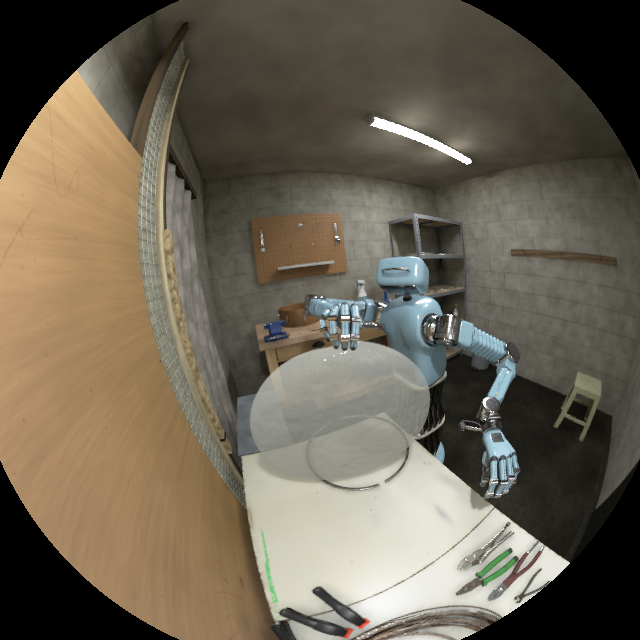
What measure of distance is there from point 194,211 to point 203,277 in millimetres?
519

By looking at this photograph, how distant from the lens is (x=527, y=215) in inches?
47.65

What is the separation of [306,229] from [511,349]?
6.100 ft

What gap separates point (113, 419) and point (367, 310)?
915 millimetres

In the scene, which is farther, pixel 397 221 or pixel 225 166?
pixel 397 221

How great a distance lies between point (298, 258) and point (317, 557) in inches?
79.60

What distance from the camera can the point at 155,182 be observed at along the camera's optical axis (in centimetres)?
36.6

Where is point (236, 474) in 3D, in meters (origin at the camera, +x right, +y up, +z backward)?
(-0.328, -0.607, -0.626)

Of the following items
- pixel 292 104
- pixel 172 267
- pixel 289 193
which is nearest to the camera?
pixel 172 267

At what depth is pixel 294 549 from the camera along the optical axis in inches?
11.64

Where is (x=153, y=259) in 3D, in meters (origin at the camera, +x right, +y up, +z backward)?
(-0.416, 0.151, -0.396)

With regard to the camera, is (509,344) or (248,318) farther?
(248,318)

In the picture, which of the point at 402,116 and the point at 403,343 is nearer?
the point at 403,343

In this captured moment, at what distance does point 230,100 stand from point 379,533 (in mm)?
1838

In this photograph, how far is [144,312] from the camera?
0.287 metres

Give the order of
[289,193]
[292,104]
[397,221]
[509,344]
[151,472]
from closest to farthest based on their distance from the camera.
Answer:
[151,472]
[509,344]
[292,104]
[289,193]
[397,221]

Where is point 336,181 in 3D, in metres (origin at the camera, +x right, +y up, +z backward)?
(0.175, 1.471, -1.900)

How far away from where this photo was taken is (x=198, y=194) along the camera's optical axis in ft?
4.371

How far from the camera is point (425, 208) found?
234.3cm

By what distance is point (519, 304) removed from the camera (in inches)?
62.32

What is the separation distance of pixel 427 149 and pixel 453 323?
68.30 inches

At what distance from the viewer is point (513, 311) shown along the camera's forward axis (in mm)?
1674

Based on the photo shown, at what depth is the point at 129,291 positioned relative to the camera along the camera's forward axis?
240 millimetres
